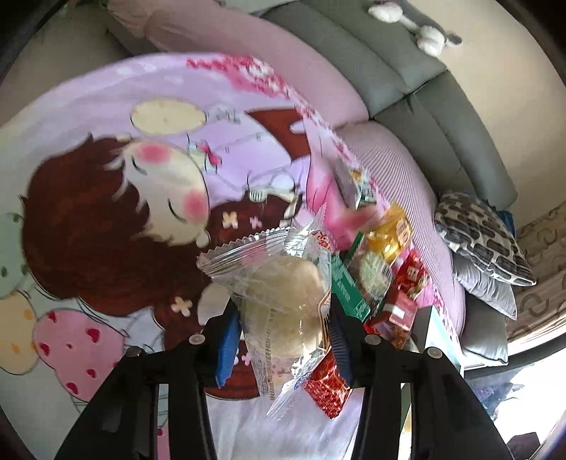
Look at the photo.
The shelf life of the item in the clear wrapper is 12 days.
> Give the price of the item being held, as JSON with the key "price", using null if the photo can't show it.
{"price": null}
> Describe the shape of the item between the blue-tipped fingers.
Rounded, in a crinkled clear wrapper
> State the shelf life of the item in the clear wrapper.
12 days
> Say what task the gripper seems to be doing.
Picking up or placing a packaged snack
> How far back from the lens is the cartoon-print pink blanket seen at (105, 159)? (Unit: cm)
I'd estimate 11.0 cm.
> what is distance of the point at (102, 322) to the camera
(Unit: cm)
Somewhere near 9.0 cm.
